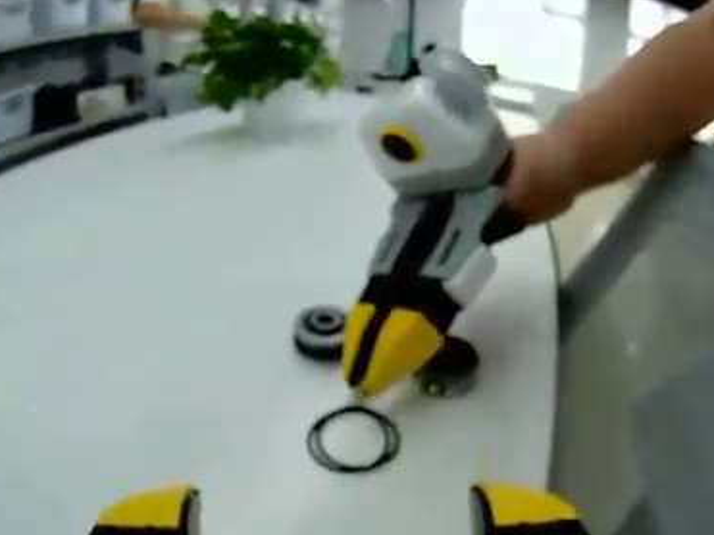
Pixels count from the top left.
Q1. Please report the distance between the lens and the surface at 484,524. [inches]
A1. 3.2 inches

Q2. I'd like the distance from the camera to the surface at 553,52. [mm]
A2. 4083 millimetres

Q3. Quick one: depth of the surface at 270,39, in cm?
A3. 75.1 centimetres

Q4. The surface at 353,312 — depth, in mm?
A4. 244 millimetres

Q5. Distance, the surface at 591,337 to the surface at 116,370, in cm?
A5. 37.1 centimetres

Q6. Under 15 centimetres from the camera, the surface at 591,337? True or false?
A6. false

